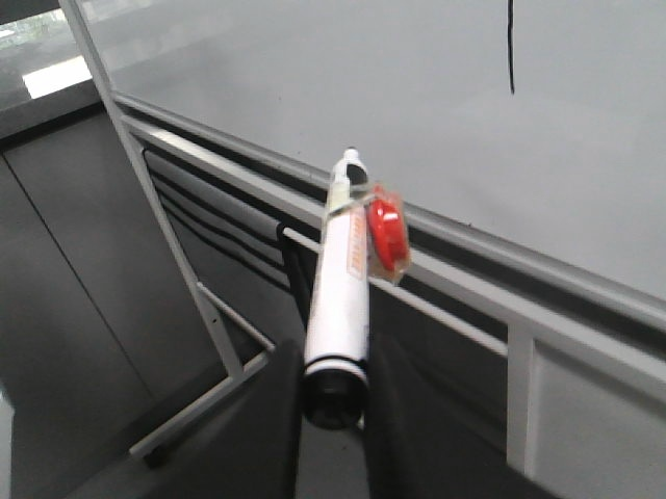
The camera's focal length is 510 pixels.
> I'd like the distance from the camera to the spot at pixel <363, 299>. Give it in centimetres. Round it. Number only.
13
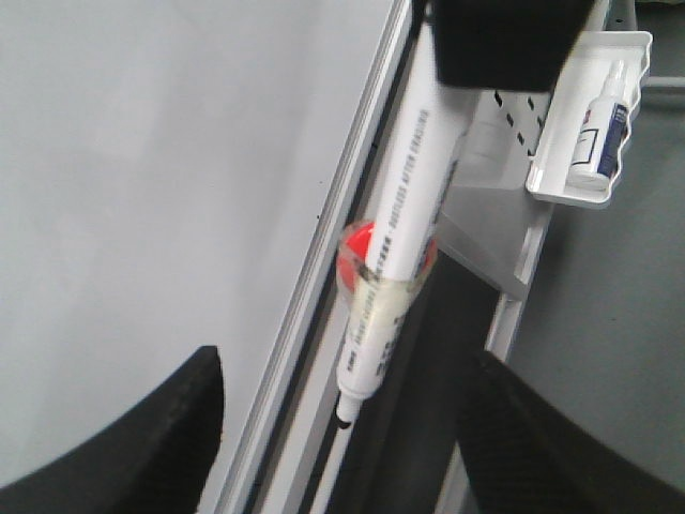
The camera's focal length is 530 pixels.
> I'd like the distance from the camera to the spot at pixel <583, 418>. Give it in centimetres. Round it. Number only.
92
